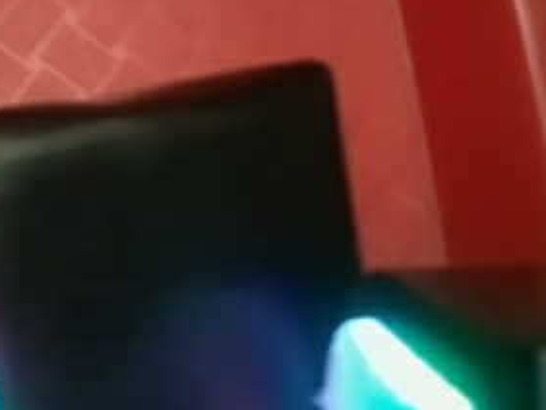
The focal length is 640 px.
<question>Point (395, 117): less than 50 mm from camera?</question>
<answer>No</answer>
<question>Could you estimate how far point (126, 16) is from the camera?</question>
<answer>8.2 cm</answer>
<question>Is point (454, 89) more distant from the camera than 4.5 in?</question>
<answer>No</answer>
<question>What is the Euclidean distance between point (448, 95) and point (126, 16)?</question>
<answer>4.4 cm</answer>
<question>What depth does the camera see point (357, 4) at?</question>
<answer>9.2 cm</answer>
